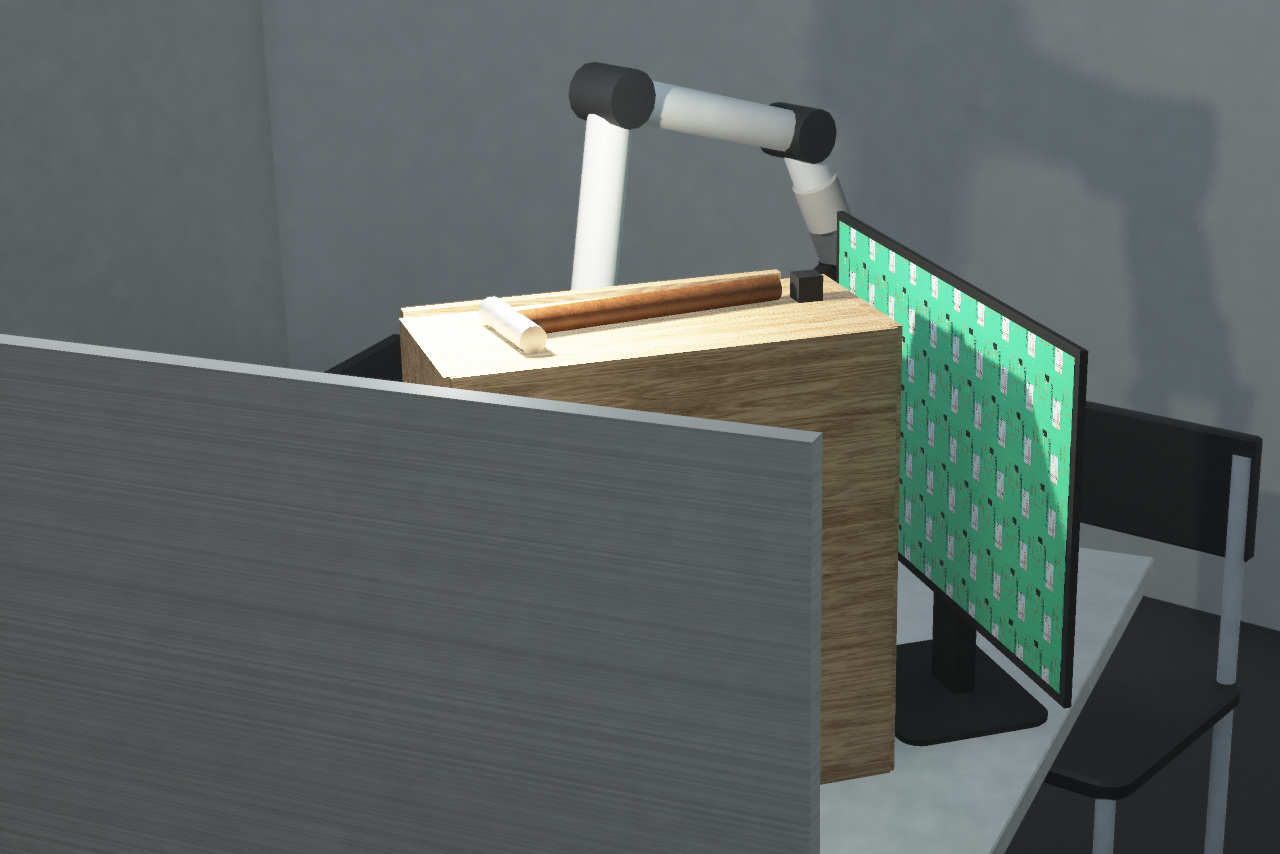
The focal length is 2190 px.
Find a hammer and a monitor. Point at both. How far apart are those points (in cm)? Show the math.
Hammer: pixel (621, 309), depth ≈ 206.4 cm
Monitor: pixel (979, 491), depth ≈ 219.0 cm
Gap across the image ≈ 39.7 cm
Depth gap = 219.0 - 206.4 = 12.6 cm
Total distance = sqrt(gap across the image^2 + depth gap^2) = sqrt(39.7^2 + 12.6^2) = 41.7 cm
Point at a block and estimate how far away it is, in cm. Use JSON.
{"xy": [806, 286], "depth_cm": 212.8}
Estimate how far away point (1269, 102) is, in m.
4.26
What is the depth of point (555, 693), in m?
1.52
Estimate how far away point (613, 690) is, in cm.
150.4
